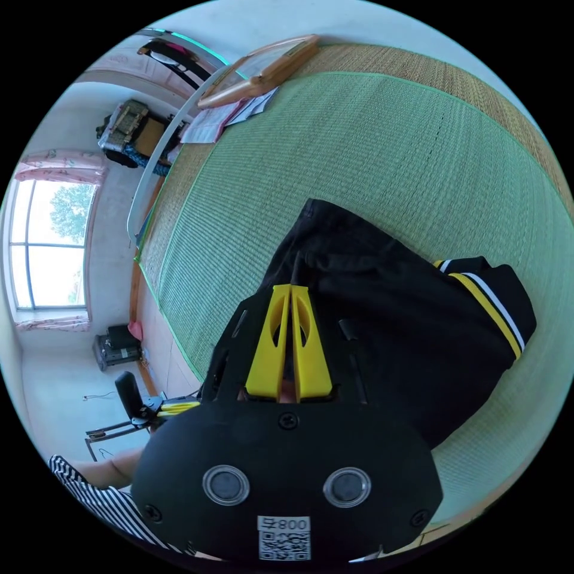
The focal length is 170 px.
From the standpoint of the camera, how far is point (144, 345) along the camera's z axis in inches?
104.22

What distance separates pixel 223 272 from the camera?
32.2cm

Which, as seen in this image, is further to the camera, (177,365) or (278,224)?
(177,365)

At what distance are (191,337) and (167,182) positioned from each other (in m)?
0.671

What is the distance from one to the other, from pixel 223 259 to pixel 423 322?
13.58 inches

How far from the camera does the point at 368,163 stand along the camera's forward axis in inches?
7.50

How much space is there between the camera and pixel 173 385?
1980 millimetres

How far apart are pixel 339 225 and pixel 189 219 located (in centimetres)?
41.7

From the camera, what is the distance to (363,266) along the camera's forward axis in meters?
0.180

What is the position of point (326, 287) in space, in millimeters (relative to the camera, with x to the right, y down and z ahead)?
(45, -3, 201)

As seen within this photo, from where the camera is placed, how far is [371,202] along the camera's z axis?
0.640ft

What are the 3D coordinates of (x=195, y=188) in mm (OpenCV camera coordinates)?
(-277, -300, 397)

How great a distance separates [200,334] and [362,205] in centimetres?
40.8

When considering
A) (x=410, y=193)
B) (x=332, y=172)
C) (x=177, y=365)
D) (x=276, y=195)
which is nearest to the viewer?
(x=410, y=193)

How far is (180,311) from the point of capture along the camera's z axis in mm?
406

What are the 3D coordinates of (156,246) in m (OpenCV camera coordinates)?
(-0.519, -0.174, 0.524)

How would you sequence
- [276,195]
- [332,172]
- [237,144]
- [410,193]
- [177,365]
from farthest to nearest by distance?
[177,365] → [237,144] → [276,195] → [332,172] → [410,193]

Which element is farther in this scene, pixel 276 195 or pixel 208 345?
pixel 208 345

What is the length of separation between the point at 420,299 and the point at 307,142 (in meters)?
0.311

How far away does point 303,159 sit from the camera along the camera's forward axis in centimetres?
23.9

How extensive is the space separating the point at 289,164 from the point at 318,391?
327 mm

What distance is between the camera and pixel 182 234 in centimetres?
41.6

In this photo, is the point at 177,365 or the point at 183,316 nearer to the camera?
the point at 183,316
